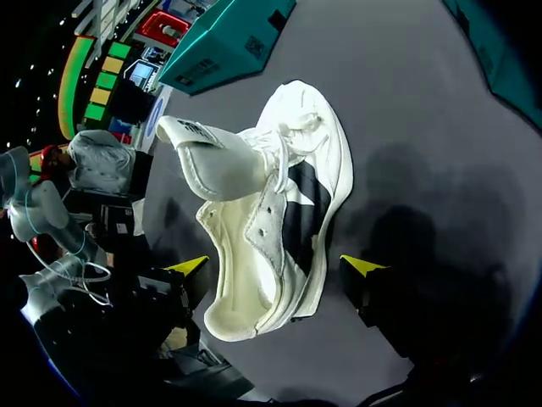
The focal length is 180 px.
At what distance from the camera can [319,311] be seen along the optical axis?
181mm

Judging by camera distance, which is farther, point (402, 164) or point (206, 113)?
point (206, 113)

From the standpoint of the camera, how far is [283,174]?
12.9cm

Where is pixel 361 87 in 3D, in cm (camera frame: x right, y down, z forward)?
(11.0, -13.7, 18.0)

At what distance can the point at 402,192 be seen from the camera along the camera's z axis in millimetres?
147

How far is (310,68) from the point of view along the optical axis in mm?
229

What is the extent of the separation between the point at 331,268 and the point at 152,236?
68.2 centimetres

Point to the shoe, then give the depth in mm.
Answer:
(288, 213), 132 mm

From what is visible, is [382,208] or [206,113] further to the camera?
[206,113]

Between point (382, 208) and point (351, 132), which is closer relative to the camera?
point (382, 208)

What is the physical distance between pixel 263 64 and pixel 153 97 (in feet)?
21.942

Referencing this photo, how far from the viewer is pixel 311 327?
182mm

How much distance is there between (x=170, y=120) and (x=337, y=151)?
14.0 cm

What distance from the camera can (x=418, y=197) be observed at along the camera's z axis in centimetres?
13.6

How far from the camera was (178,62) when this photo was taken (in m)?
0.283

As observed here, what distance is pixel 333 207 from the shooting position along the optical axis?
0.553 ft

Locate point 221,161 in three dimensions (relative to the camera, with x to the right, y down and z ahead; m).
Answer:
(-0.029, -0.018, 0.092)

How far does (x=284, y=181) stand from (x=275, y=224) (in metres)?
0.032
